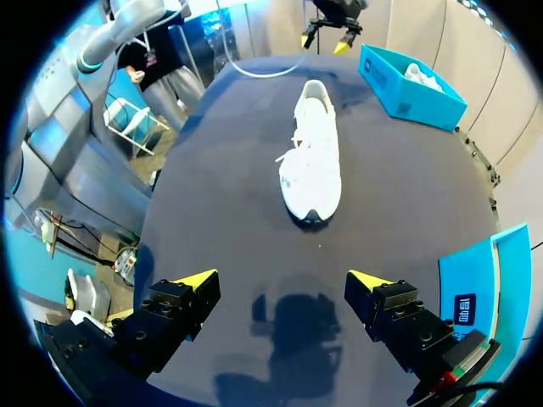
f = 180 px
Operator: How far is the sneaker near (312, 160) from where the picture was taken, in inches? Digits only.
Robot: 10.2
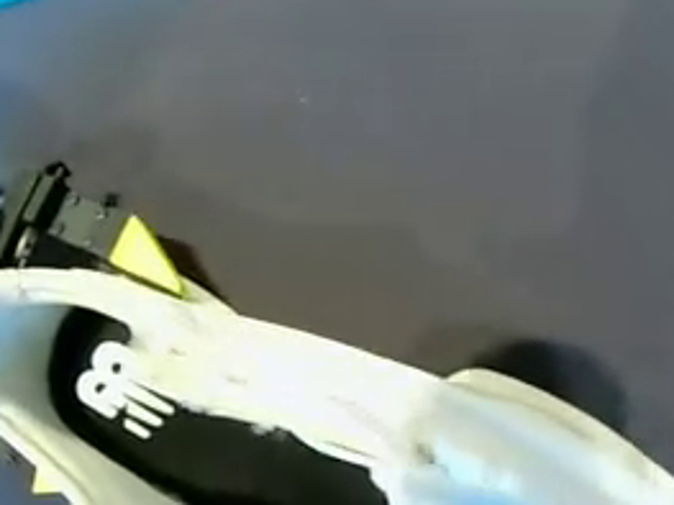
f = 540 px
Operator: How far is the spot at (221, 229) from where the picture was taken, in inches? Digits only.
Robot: 10.1
